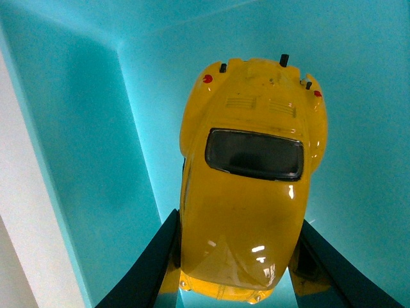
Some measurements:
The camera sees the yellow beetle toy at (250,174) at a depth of 7 centimetres.
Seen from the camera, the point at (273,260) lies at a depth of 7 centimetres.
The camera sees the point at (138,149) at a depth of 22 centimetres.
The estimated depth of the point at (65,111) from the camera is 15 centimetres.
